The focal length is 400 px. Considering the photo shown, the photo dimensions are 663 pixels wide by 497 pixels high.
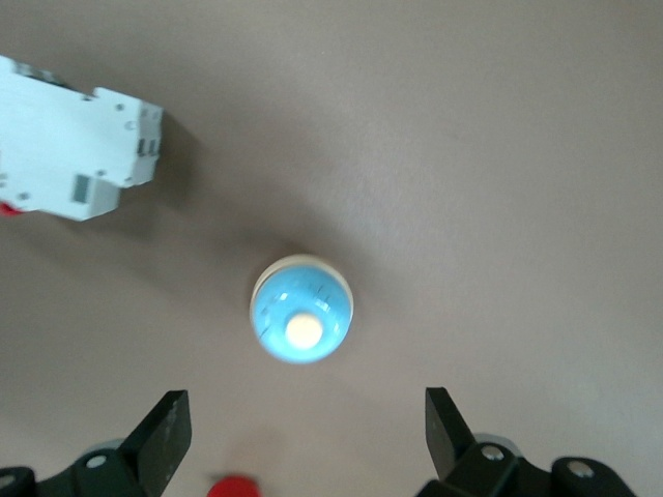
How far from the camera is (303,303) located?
0.721 ft

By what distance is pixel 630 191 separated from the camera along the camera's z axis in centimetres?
26.4

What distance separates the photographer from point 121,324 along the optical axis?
0.250m

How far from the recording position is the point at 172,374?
261mm

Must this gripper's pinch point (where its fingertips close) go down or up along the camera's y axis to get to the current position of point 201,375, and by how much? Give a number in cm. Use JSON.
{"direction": "down", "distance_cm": 2.3}

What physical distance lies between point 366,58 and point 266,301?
14.9 centimetres

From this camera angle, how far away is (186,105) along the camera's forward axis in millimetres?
224

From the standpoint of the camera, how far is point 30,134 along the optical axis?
18.8 centimetres

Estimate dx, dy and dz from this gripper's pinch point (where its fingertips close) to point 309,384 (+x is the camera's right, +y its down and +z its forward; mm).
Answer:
(-6, 32, 110)

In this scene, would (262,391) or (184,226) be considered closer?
(184,226)

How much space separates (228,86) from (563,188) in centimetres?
21.7

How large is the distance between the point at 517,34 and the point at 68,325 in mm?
323

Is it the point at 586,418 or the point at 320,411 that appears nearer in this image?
the point at 320,411

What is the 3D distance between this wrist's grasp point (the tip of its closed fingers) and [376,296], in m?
0.110

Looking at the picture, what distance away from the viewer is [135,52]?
215 mm

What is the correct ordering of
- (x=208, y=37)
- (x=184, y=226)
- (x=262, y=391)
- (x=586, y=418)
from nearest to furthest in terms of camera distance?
(x=208, y=37) < (x=184, y=226) < (x=262, y=391) < (x=586, y=418)

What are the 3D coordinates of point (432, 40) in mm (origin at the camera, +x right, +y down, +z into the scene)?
(57, -121, 229)

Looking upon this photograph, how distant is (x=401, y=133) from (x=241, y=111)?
3.70 inches

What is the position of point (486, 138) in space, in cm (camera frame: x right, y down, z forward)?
(9.4, -6.9, 24.6)

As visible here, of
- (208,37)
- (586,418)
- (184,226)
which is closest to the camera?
(208,37)

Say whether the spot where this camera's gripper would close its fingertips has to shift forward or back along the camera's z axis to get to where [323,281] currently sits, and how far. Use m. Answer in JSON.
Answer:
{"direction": "forward", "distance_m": 0.067}

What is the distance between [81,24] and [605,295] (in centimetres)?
36.5

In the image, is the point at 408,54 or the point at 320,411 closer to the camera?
the point at 408,54

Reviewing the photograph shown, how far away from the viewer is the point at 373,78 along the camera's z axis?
0.231 meters

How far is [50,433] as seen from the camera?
261mm

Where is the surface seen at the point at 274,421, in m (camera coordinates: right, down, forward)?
(-0.041, 0.119, 0.277)

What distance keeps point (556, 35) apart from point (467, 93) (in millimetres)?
62
